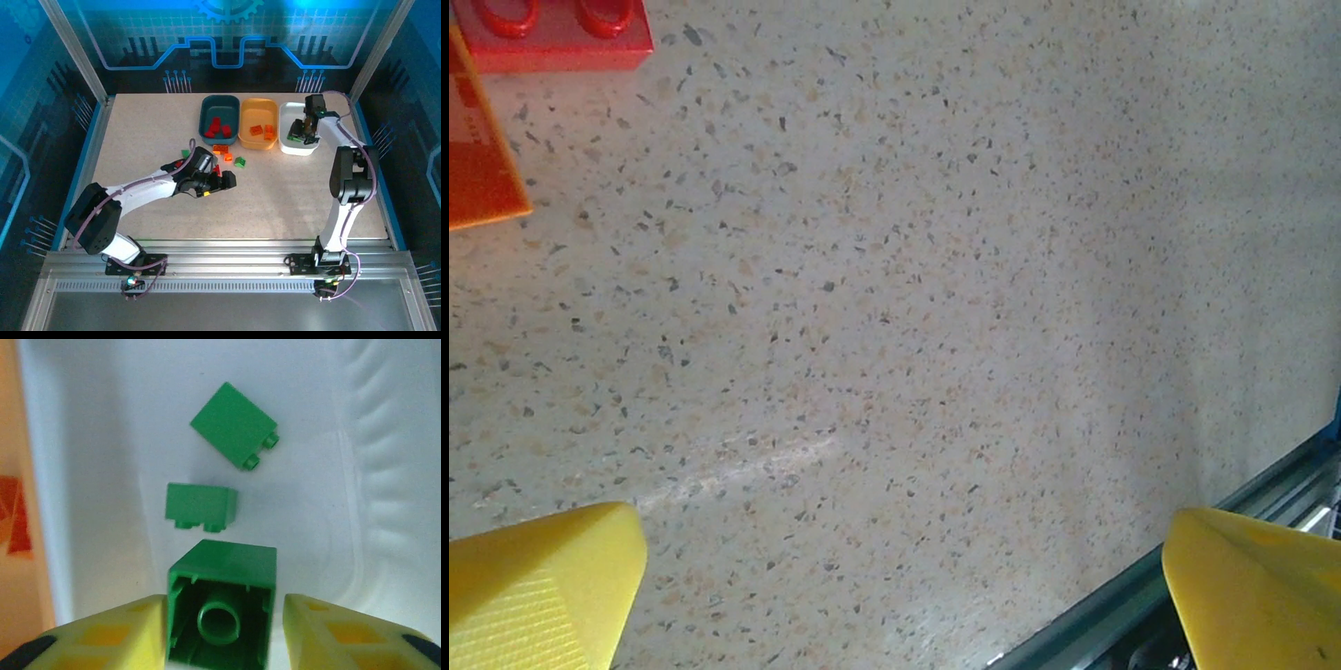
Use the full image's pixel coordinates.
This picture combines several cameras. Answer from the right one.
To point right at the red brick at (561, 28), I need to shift 6.4 cm to the left and 7.8 cm up.
